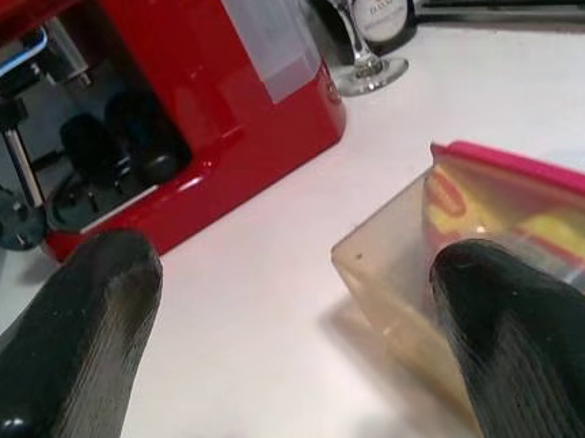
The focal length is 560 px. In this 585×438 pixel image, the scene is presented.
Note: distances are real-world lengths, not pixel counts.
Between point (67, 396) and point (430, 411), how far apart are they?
0.559 feet

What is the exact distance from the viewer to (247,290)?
31.9cm

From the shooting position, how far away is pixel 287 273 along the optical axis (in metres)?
0.32

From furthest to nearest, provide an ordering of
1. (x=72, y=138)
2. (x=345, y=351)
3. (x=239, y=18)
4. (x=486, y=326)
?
(x=72, y=138)
(x=239, y=18)
(x=345, y=351)
(x=486, y=326)

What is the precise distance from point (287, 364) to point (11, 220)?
0.27 metres

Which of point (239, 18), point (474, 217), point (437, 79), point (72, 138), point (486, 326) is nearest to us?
point (486, 326)

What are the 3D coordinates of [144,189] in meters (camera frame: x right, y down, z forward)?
(-0.113, -0.023, 0.407)

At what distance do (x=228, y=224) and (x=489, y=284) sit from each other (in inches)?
12.77

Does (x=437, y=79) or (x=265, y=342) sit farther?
(x=437, y=79)

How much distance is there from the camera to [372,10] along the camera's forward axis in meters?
0.51

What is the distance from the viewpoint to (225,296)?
324 mm

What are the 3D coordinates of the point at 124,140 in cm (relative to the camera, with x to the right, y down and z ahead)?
(-15.7, -7.3, 49.4)

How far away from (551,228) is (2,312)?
0.43m

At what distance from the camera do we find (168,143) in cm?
40.4

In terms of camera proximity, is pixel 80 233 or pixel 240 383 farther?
pixel 80 233

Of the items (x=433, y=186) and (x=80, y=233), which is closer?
(x=433, y=186)

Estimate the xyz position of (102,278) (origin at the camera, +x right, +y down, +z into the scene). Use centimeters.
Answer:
(-2.7, 0.9, 7.7)

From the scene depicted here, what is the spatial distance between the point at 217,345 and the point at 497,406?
21.9 cm

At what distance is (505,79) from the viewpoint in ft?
1.30

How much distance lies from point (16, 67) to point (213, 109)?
137 millimetres

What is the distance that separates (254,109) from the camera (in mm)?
393

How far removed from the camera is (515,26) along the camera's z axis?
1.536ft

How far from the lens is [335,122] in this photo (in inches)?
16.81
